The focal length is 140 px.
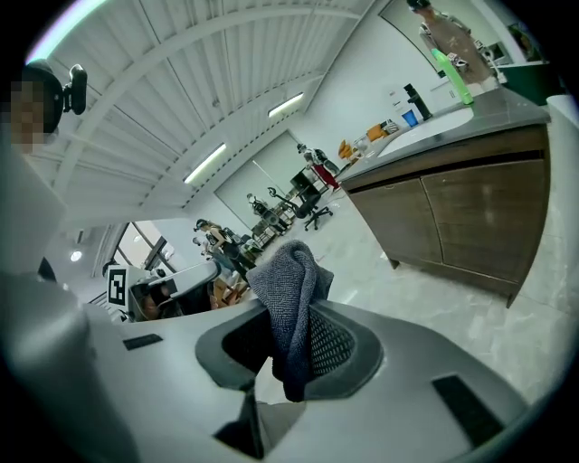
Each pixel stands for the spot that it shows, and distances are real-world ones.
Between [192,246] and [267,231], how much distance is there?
98.64 inches

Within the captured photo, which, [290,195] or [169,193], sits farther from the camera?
[290,195]

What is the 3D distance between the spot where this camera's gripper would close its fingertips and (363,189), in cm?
64.2

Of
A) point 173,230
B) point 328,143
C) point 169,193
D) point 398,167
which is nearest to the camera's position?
point 398,167

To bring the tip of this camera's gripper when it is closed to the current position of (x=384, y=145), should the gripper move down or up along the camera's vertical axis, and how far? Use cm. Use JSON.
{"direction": "up", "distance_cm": 51.4}

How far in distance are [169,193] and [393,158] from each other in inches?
159.97

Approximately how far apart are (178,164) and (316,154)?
297.3 centimetres

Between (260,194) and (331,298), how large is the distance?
4.152 metres

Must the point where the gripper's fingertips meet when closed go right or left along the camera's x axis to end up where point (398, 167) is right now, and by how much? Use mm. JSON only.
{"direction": "right", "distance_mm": 363}

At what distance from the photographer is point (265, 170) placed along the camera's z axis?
174.69 inches

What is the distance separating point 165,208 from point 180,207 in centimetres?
85.5

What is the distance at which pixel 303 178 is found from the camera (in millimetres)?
4025

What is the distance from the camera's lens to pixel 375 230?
0.717m

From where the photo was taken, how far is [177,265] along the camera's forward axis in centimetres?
392.0

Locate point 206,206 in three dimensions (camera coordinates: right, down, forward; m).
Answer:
(-2.780, -0.826, 4.098)

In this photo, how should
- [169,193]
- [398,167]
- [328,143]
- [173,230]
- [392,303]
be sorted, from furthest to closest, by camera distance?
[328,143], [173,230], [169,193], [392,303], [398,167]

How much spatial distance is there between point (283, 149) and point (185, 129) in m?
3.384

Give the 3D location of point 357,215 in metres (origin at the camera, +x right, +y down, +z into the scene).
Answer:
(0.929, -0.219, 1.779)

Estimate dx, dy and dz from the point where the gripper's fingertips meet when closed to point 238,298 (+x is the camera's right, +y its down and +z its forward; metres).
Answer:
(-1.015, 1.267, 2.325)

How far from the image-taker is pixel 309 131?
434.0 cm

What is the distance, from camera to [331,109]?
11.195ft

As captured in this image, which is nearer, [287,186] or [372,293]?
[372,293]

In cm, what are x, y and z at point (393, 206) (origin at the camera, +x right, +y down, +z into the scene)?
(43.8, -10.6, 50.2)

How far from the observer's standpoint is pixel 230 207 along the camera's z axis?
173.17 inches

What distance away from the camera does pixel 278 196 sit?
2.531 metres

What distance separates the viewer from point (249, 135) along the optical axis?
3496mm

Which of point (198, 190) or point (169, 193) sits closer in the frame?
point (169, 193)
